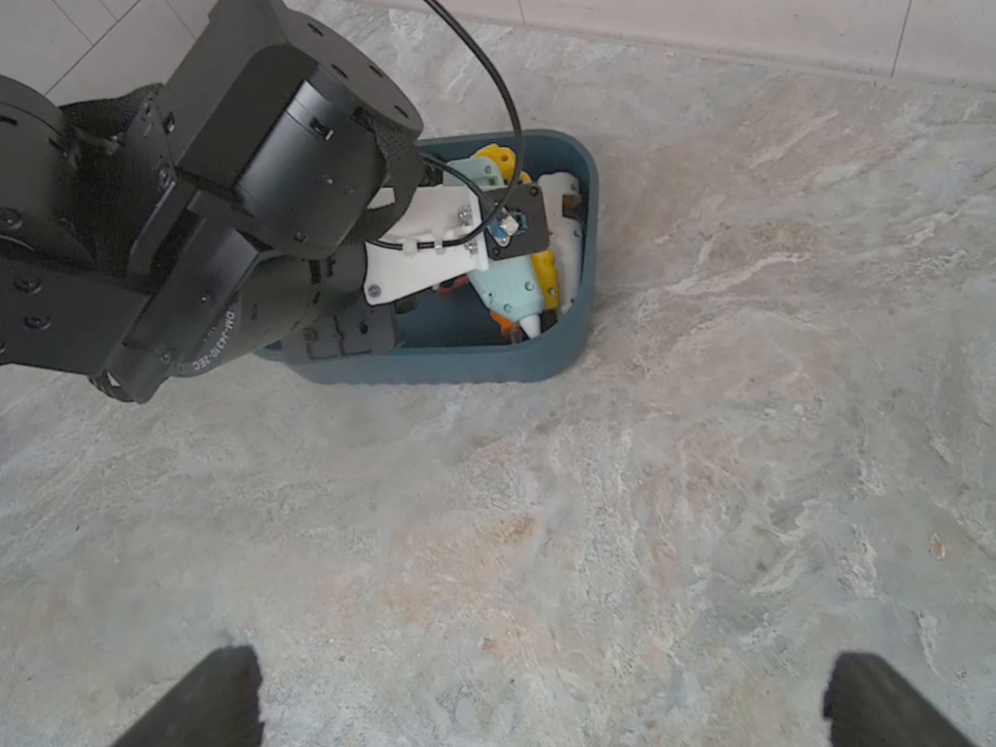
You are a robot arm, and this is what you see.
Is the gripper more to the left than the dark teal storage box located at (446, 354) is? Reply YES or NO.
NO

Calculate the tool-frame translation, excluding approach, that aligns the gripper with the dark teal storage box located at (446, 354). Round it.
left: 6 cm and down: 13 cm

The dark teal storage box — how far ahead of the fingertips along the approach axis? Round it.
29 cm

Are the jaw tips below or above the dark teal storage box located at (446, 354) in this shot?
below

